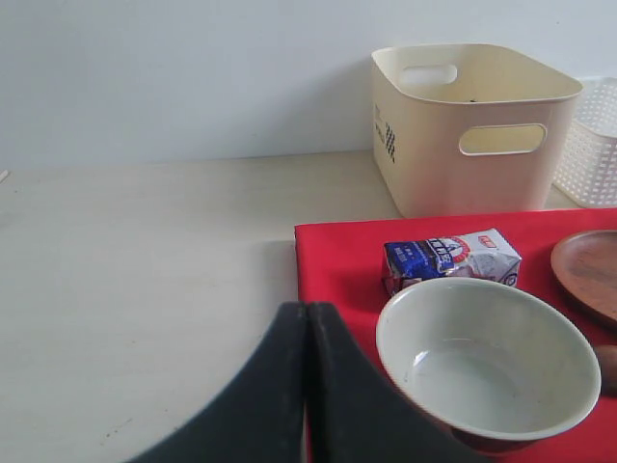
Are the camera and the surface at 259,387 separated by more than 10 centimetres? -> No
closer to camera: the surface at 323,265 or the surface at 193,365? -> The surface at 193,365
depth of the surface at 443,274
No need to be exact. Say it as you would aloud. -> Thirty-five centimetres
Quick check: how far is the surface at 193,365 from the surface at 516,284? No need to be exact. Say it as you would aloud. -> Twenty-seven centimetres
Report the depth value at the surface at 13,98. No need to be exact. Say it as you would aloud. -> Sixty-two centimetres
